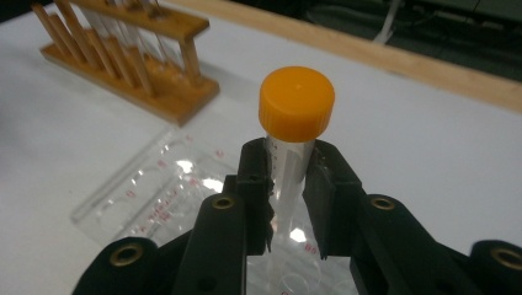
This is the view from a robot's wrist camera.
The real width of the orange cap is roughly 0.6 inches.
